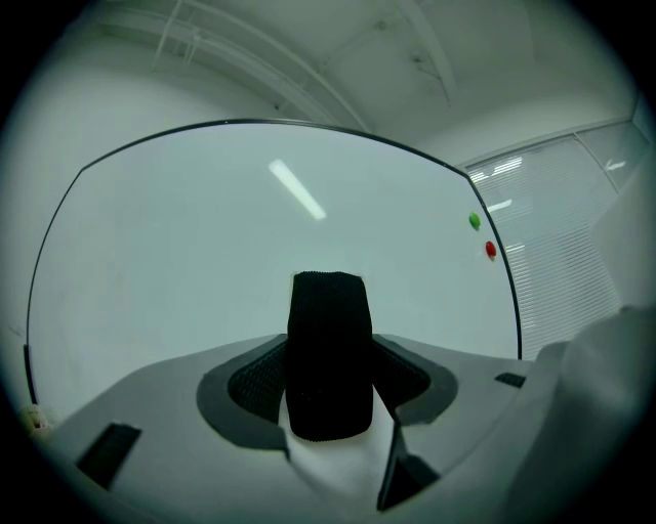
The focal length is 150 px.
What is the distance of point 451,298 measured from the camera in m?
0.153

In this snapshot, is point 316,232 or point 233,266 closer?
point 233,266

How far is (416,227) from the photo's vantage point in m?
0.177

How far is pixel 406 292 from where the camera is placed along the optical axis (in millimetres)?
142

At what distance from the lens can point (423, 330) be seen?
0.433 ft

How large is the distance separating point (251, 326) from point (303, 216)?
10.9 centimetres

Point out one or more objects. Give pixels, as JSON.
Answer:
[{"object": "black eraser", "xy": [328, 353]}, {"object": "whiteboard", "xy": [185, 276]}]

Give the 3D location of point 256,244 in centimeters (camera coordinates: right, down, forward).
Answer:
(-6.5, -1.5, 12.8)

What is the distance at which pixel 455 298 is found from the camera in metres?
0.154

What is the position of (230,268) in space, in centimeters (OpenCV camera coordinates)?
(-8.4, 0.6, 11.6)

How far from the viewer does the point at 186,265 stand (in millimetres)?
108

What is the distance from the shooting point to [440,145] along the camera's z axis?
1057mm

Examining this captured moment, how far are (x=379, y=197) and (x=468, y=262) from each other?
16.3cm

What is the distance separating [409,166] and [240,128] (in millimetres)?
296

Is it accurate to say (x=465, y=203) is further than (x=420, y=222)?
Yes

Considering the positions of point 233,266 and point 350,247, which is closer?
point 233,266

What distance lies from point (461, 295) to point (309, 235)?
0.647 ft

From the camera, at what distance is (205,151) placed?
0.156m
